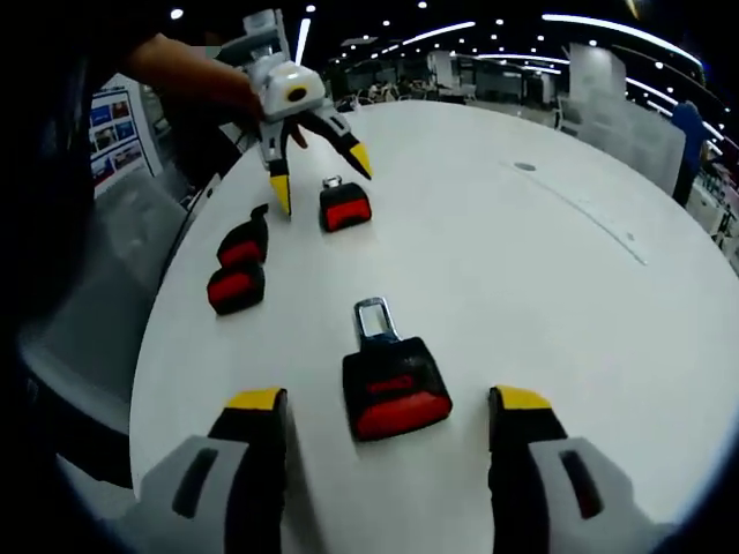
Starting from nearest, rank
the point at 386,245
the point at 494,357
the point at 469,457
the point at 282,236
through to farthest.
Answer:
the point at 469,457 < the point at 494,357 < the point at 386,245 < the point at 282,236

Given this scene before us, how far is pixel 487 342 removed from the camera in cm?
14.1

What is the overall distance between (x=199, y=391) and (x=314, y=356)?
0.104 metres

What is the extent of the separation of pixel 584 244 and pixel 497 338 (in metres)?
0.168

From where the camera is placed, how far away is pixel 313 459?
4.11 inches

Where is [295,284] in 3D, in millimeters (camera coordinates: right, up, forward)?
(-71, -2, 202)

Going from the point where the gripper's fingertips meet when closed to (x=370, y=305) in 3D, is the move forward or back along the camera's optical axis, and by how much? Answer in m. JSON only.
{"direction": "forward", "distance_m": 0.039}

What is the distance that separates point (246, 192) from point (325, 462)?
0.476 meters

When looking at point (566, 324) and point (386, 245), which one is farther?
point (386, 245)

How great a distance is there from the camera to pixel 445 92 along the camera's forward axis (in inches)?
153.17

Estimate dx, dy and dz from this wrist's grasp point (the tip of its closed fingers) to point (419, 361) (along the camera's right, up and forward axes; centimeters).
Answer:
(1.6, 2.4, -1.5)

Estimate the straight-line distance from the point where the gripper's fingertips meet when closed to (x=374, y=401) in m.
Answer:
0.028

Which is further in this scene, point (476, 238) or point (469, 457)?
point (476, 238)

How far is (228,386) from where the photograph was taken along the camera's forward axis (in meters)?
0.140

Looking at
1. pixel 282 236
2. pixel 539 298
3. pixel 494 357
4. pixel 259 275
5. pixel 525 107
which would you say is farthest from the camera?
pixel 525 107

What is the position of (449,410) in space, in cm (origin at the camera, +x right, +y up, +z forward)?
(3.4, -6.0, 9.9)

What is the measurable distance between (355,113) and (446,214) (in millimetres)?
1124

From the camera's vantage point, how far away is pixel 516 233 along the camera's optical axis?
0.687 ft

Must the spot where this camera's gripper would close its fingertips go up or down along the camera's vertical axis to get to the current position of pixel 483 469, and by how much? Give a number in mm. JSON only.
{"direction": "down", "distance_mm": 34}

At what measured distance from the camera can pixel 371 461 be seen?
0.336 ft

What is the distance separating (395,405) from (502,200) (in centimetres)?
26.3

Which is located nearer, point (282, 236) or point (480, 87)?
point (282, 236)

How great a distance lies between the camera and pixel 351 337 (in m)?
0.159

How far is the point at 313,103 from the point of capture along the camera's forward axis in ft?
0.743

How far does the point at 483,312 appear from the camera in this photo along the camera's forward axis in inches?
6.16

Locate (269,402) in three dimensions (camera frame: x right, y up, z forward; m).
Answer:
(-0.047, -0.052, 0.089)

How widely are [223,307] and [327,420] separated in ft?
0.420
